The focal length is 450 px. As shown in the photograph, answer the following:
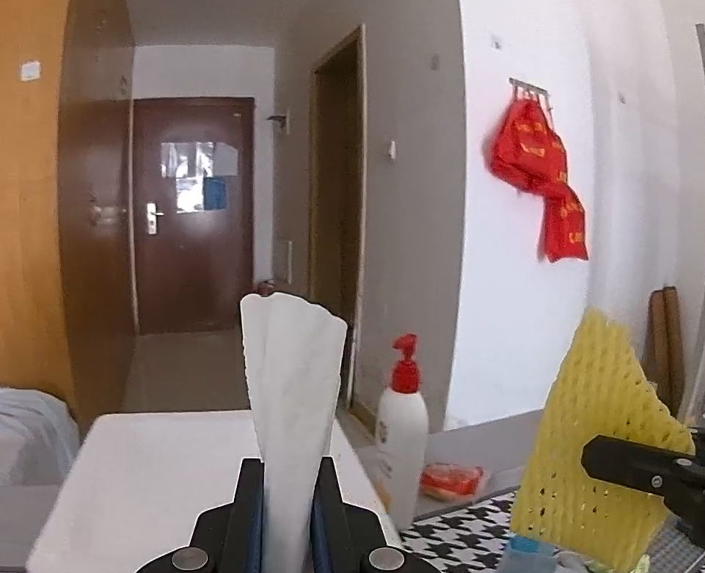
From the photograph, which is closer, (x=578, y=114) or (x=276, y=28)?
(x=578, y=114)

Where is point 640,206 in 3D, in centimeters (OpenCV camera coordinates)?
(143.8, -44.4, 189.7)

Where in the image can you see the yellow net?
(565,437)

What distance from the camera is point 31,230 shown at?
1056 mm

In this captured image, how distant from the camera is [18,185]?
3.340 ft

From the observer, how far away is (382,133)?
198.3 cm

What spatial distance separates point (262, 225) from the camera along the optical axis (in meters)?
3.838

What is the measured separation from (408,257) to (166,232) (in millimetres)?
2437

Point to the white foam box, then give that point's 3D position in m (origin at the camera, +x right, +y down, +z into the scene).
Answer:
(164,490), at (-0.102, 0.112, 0.216)

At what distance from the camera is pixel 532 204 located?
1.593 m

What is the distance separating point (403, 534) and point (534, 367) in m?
1.507

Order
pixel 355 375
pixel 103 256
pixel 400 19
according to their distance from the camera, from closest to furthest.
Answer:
pixel 400 19 < pixel 103 256 < pixel 355 375

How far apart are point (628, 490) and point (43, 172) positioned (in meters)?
1.397

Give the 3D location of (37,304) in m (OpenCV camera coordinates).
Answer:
(-0.915, 0.024, 1.093)

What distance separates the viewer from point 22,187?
40.31 inches

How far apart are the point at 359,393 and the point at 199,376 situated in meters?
1.107

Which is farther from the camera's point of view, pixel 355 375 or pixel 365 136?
pixel 355 375

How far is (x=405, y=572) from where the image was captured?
0.066m

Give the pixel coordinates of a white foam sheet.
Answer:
(293, 415)

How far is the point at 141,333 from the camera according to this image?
353.6 centimetres
